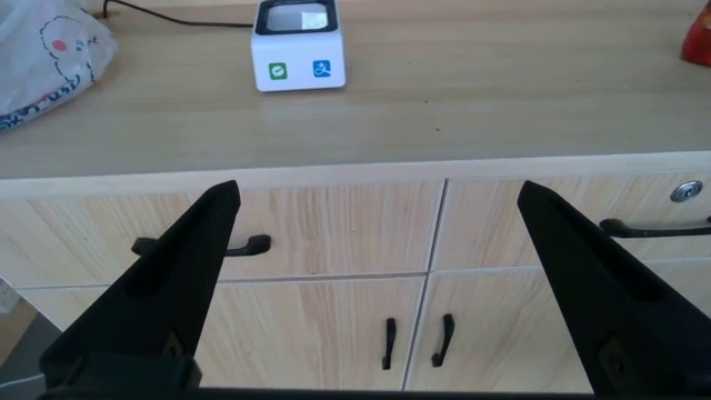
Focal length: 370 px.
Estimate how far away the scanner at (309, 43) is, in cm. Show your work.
Real span ≈ 9.0 cm
Opposite edges: (250, 47), (342, 41)
Span in pixels = √((342 - 250)² + (47 - 41)²) = 92 px
Distance from the camera = focal length × real span / span in pixels = 370 × 9.0 / 92 = 36.2 cm
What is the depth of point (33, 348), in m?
1.12
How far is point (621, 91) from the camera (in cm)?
38.1
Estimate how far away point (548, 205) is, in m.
0.11
